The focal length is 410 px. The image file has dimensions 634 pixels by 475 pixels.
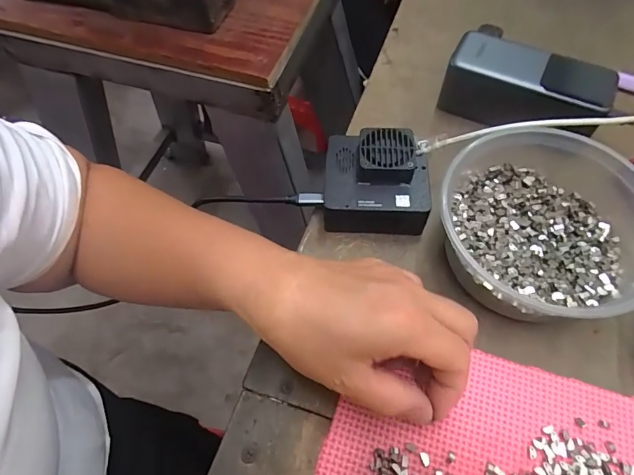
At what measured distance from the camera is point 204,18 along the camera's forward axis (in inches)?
19.27

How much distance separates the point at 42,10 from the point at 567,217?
651mm

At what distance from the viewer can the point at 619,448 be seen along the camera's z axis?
0.228 metres

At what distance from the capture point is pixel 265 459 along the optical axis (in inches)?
9.64

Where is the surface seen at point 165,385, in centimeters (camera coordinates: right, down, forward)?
(-34.7, 33.9, 94.6)

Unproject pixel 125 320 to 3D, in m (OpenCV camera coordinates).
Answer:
(-0.469, 0.205, 1.020)

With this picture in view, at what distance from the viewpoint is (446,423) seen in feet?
0.780

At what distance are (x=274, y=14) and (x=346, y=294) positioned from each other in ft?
1.530

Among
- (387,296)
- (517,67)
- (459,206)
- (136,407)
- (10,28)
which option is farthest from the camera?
(10,28)

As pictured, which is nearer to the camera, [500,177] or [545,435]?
[545,435]

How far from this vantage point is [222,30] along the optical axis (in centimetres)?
51.6

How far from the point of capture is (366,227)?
1.055 feet

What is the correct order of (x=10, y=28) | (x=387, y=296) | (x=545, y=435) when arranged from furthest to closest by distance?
(x=10, y=28) > (x=545, y=435) > (x=387, y=296)

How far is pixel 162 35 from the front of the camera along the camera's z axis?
52.0cm

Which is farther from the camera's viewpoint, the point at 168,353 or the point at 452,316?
the point at 168,353

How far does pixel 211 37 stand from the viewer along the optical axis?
51.0 centimetres

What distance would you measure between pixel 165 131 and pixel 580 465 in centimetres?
113.4

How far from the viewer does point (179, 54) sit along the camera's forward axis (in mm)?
491

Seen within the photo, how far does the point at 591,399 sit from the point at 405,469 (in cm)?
12.1

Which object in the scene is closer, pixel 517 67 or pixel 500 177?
pixel 500 177

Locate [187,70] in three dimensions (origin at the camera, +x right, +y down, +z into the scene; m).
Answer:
(-0.154, -0.197, 0.500)

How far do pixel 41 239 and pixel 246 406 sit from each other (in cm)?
16.2

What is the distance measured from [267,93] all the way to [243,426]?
37.2 centimetres
